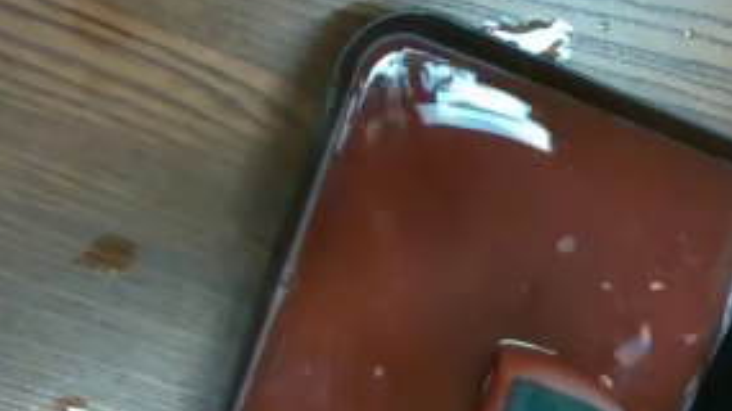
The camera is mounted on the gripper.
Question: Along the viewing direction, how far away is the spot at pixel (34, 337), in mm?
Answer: It's roughly 308 mm from the lens.

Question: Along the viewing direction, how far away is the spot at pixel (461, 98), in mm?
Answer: It's roughly 293 mm from the lens.

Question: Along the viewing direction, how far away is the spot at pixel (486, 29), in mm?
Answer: It's roughly 292 mm from the lens.

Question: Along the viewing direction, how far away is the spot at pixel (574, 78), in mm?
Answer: It's roughly 293 mm from the lens.

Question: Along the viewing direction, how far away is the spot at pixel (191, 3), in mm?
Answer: It's roughly 287 mm from the lens.

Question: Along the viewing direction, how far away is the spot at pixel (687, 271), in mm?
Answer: It's roughly 310 mm from the lens.

